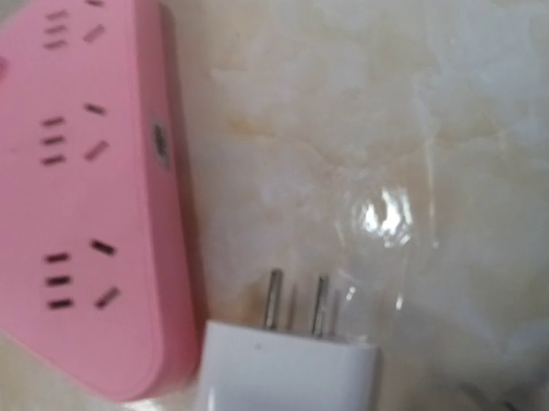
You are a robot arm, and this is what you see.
- distance the surface at (110, 340) to the surface at (257, 80): 9.3 centimeters
- the surface at (502, 378) depth: 11.2 centimeters
- nearer item, the surface at (158, 363) vs the surface at (378, 116): The surface at (158, 363)
- viewer distance to the surface at (257, 80): 15.3 centimeters
- nearer item, the surface at (110, 340) vs the surface at (293, 277): The surface at (110, 340)
